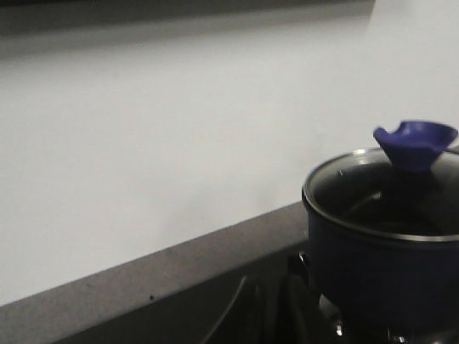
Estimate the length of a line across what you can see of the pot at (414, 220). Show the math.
True size ≈ 15.7 cm
Opposite edges: (402, 123), (439, 329)
Size in pixels = √((439 − 402)² + (329 − 123)²) = 209 px
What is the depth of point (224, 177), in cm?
54.9
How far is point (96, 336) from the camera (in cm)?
41.0
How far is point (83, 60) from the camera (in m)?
0.415
